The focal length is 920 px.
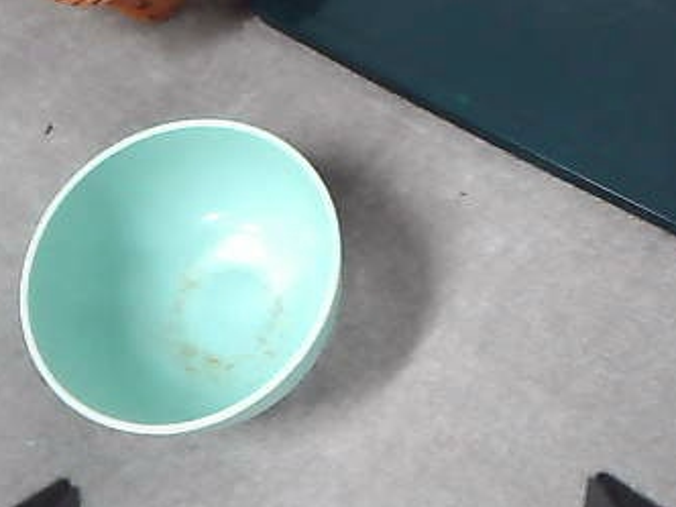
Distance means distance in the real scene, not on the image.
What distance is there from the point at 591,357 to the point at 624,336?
0.046 ft

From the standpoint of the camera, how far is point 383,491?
334 millimetres

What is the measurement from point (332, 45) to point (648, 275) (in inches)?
6.62

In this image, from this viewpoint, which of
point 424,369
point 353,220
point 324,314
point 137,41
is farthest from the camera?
point 137,41

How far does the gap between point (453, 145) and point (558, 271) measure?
7.1cm

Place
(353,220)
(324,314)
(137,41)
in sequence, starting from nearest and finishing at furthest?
(324,314) → (353,220) → (137,41)

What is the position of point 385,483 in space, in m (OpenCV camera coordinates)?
(0.018, 0.085, 0.335)

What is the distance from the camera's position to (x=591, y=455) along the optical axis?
32.3cm

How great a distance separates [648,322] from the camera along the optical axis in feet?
1.106

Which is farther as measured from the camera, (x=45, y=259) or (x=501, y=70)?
(x=501, y=70)

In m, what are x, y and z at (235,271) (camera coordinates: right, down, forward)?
(-0.042, 0.008, 0.376)

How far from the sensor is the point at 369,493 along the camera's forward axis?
1.098 feet

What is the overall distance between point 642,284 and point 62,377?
21.2cm

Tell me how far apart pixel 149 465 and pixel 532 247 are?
0.173m

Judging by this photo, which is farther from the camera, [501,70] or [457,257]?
[501,70]

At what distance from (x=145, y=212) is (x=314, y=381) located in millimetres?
94

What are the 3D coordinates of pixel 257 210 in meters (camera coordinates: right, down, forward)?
(-0.032, -0.017, 0.368)

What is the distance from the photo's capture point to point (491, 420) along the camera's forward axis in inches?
13.20

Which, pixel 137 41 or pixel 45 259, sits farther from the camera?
pixel 137 41

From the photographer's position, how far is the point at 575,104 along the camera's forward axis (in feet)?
1.225

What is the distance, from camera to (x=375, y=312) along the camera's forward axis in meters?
0.362

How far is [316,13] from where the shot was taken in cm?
42.0

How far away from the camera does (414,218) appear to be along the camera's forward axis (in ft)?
1.228
